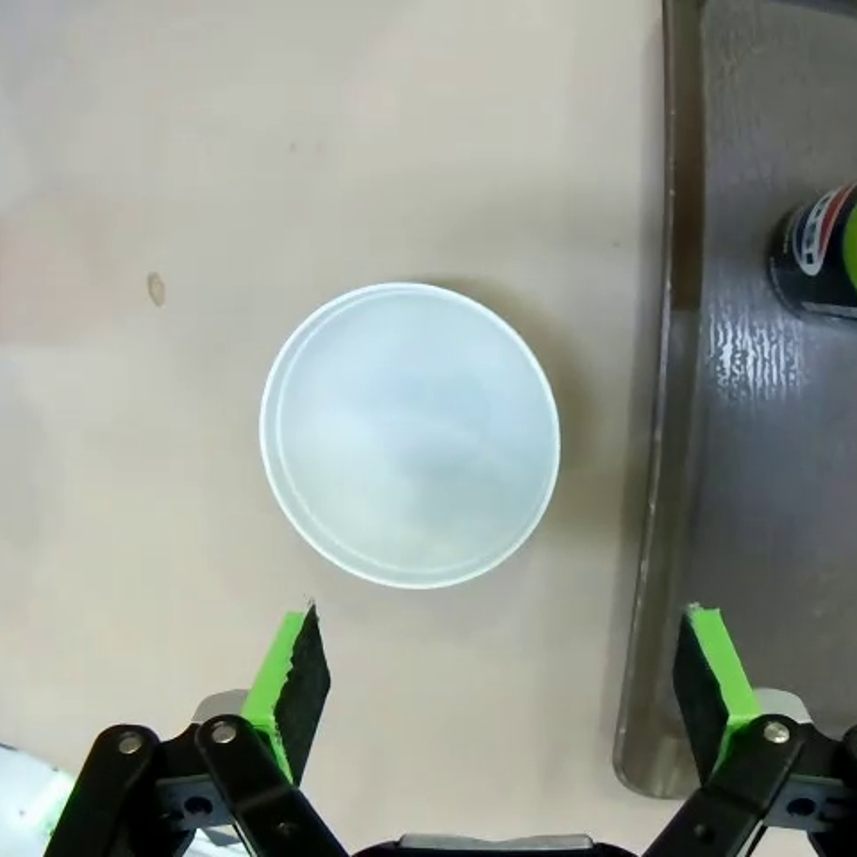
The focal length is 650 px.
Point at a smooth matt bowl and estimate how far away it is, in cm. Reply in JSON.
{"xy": [409, 420], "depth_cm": 27.9}
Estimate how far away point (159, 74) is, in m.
0.261
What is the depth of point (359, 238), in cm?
26.5
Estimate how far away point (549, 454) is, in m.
0.223
